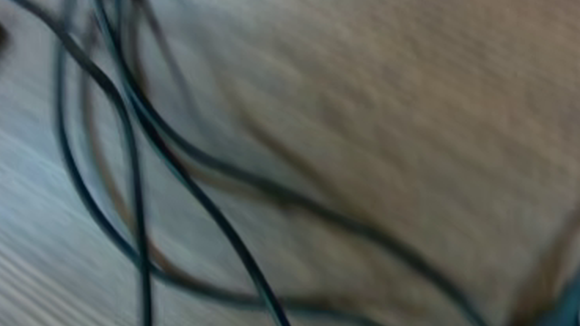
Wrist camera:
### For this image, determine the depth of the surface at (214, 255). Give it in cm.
18.3 cm.

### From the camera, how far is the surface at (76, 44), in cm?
18.8 cm.

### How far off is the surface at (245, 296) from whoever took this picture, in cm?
18.1 cm.

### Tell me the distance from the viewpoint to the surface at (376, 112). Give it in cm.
15.7 cm.

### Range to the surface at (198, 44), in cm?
17.3 cm.

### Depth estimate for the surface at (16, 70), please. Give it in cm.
19.8 cm.

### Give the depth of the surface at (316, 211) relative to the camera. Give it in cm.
16.8 cm.

